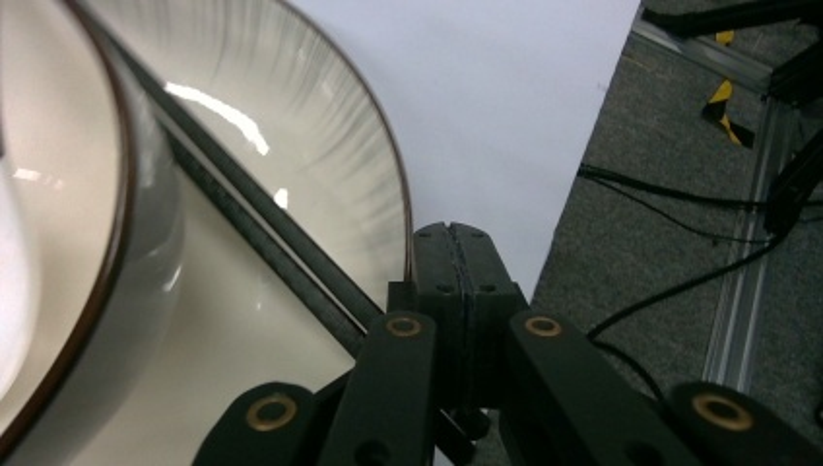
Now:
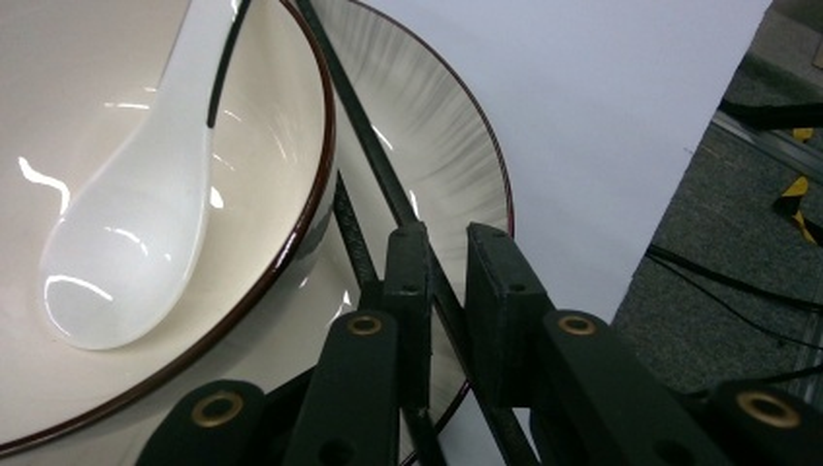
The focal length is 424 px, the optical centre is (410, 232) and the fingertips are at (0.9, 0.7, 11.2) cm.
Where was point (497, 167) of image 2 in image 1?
[387, 143]
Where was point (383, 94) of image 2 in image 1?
[254, 69]
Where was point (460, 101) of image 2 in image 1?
[338, 72]
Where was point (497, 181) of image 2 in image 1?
[389, 159]
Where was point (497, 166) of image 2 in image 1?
[386, 141]
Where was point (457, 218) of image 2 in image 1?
[353, 206]
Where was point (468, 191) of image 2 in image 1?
[360, 175]
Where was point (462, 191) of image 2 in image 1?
[353, 176]
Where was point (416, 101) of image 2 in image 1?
[292, 75]
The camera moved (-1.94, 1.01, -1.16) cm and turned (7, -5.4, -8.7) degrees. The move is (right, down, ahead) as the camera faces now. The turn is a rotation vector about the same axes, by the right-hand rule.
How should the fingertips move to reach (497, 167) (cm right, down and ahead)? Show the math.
Match in image 1: (387, 143)
Lens distortion: small
Corrected for the turn = (387, 143) rotated by (-7, 5.4, 8.7) degrees = (437, 196)
Parallax in x = 437 - 497 = -60 px
Pixels from centre = 437 - 410 = 27 px
Depth = (focal length · move right - pixels from centre · move ahead) / parallax = (424 · (-1.94) - 27 · (-1.16)) / (-60) = (-822.56 - (-31.32)) / (-60) = -791.24 / (-60) = 13.2 cm
Right of the camera = (x - centre x) · depth / focal length = (497 - 410) · 13.2 / 424 = 2.7 cm
Down from the camera = (y - centre y) · depth / focal length = (167 - 232) · 13.2 / 424 = -2.0 cm
Offset = (right, down, depth) - fingertips = (2.7, -2.0, 13.2) - (0.9, 0.7, 11.2) = (1.8, -2.7, 2.0) cm
Would the fingertips close on that exact spot? no
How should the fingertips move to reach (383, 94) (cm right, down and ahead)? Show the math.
Match in image 1: (254, 69)
Lens distortion: small
Corrected for the turn = (254, 69) rotated by (-7, 5.4, 8.7) degrees = (324, 112)
Parallax in x = 324 - 383 = -59 px
Pixels from centre = 324 - 410 = -86 px
Depth = (focal length · move right - pixels from centre · move ahead) / parallax = (424 · (-1.94) - (-86) · (-1.16)) / (-59) = (-822.56 - 99.76) / (-59) = -922.32 / (-59) = 15.6 cm
Right of the camera = (x - centre x) · depth / focal length = (383 - 410) · 15.6 / 424 = -1.0 cm
Down from the camera = (y - centre y) · depth / focal length = (94 - 232) · 15.6 / 424 = -5.1 cm
Offset = (right, down, depth) - fingertips = (-1.0, -5.1, 15.6) - (0.9, 0.7, 11.2) = (-1.9, -5.8, 4.4) cm
Would the fingertips close on that exact spot? no
